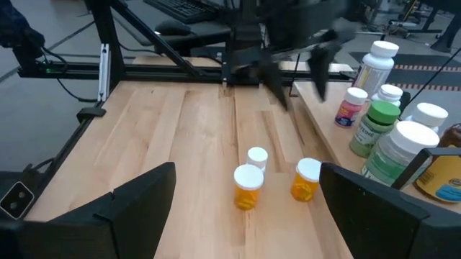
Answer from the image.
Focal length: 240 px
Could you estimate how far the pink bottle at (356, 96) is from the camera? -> Roughly 45.3 centimeters.
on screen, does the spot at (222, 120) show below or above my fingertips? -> Above.
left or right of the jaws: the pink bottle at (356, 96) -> Right.
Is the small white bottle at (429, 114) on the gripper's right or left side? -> Right.
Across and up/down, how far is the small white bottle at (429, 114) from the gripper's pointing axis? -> Right 31.5 centimeters; down 5.2 centimeters.
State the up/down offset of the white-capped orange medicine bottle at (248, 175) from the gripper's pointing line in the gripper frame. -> Down 13.2 centimeters.
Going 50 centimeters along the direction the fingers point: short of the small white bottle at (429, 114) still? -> No.
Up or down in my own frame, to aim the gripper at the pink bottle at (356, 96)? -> Down.
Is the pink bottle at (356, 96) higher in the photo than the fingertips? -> Yes.
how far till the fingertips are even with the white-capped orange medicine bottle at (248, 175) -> Roughly 21.2 centimeters.
